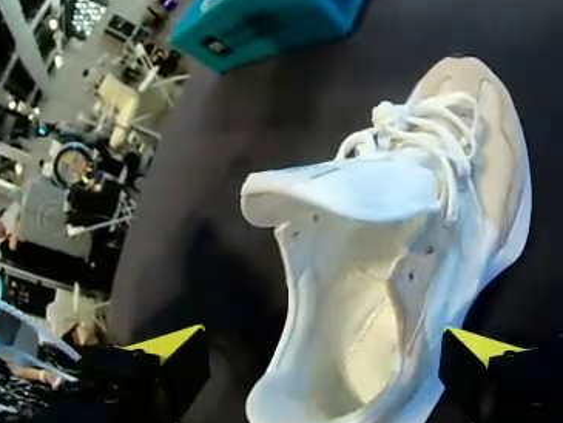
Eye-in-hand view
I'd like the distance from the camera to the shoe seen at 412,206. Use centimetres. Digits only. 11.8
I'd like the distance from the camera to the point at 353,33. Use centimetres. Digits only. 37.4
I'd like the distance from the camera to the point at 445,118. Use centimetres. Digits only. 16.0
